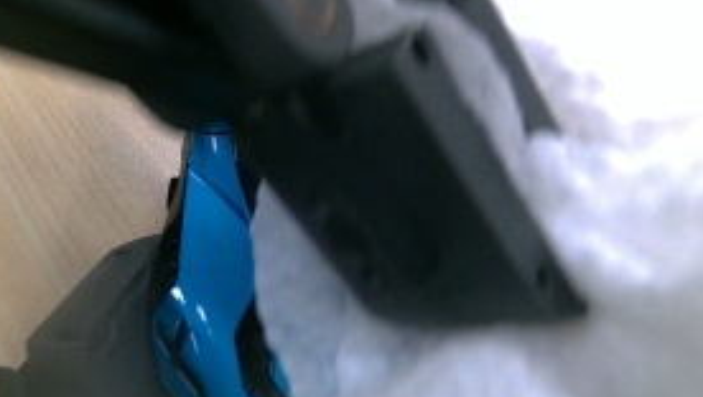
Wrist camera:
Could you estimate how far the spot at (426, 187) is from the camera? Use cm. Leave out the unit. 4.9
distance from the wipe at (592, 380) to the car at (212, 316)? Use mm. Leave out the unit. 51
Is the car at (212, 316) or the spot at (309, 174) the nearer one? spot at (309, 174)
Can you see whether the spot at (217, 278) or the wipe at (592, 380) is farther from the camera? spot at (217, 278)
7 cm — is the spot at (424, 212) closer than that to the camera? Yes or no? yes
